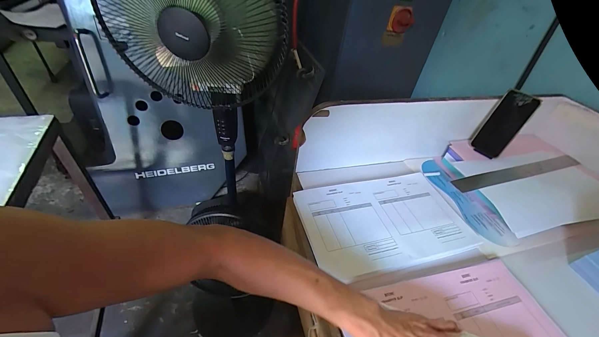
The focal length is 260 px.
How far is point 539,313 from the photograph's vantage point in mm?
465

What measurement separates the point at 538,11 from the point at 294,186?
41.07 inches

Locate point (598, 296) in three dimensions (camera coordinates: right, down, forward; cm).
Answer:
(59.7, 25.5, 52.5)

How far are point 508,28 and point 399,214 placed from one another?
0.927m

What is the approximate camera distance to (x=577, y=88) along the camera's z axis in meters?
0.868

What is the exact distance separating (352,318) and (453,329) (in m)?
0.167

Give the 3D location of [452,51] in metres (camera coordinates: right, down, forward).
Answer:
(0.661, -0.507, 1.136)

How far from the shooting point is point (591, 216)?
632 millimetres

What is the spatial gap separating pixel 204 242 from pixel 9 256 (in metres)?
0.181

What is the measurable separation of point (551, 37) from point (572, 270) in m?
0.759

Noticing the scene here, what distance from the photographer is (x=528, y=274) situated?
553 millimetres

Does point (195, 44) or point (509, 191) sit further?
point (509, 191)

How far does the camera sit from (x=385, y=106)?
615mm

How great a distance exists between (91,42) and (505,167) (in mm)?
1642

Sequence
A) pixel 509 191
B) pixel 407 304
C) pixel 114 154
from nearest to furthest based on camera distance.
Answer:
pixel 407 304 → pixel 509 191 → pixel 114 154

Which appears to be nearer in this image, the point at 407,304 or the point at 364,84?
the point at 407,304

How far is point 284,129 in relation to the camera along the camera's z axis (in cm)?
153.4

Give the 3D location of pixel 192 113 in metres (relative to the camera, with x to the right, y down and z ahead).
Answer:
(-0.512, -0.266, 1.262)

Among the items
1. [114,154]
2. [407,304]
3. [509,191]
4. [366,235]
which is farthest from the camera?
[114,154]

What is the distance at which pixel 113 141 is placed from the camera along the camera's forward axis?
138.5cm

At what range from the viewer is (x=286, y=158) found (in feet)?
5.413

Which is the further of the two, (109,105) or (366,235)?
(109,105)

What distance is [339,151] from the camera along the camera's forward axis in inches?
26.81
